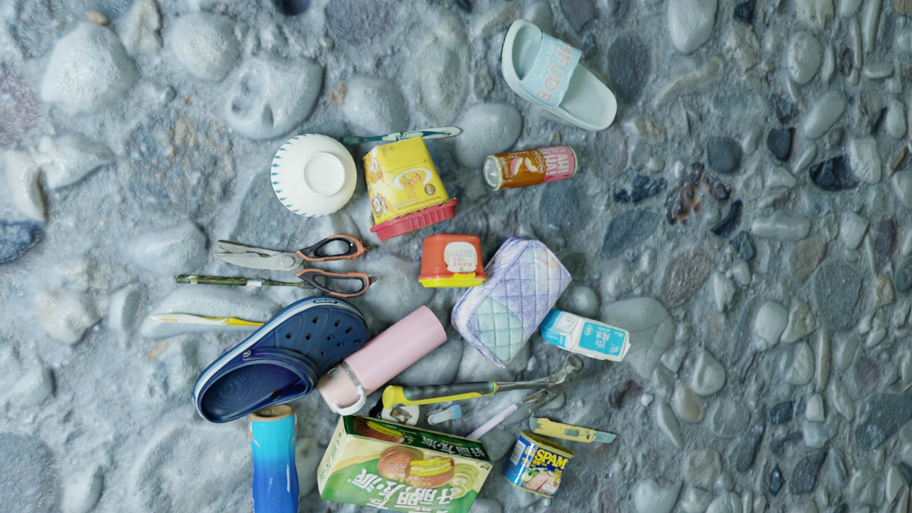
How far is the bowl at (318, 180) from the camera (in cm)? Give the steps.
Edges: (270, 175), (357, 175)
Actual span across the line of sight ≈ 11.8 cm
Span in pixels = 357 - 270 = 87 px
Focal length ≈ 650 px
Distance from the camera = focal length · actual span / span in pixels = 650 · 11.8 / 87 = 88.2 cm
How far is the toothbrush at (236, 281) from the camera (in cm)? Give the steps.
Edges: (175, 278), (310, 284)
Actual span across the line of sight ≈ 18.4 cm
Span in pixels = √((310 - 175)² + (284 - 278)²) = 135 px
Distance from the camera = focal length · actual span / span in pixels = 650 · 18.4 / 135 = 88.6 cm
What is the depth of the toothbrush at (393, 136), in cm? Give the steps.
Edges: (341, 142), (462, 130)
Actual span across the line of sight ≈ 17.9 cm
Span in pixels = √((462 - 341)² + (142 - 130)²) = 122 px
Distance from the camera = focal length · actual span / span in pixels = 650 · 17.9 / 122 = 95.4 cm
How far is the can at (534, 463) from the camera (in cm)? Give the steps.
Edges: (511, 453), (562, 476)
Actual span across the line of sight ≈ 9.6 cm
Span in pixels = √((562 - 511)² + (476 - 453)²) = 56 px
Distance from the camera = focal length · actual span / span in pixels = 650 · 9.6 / 56 = 111.4 cm
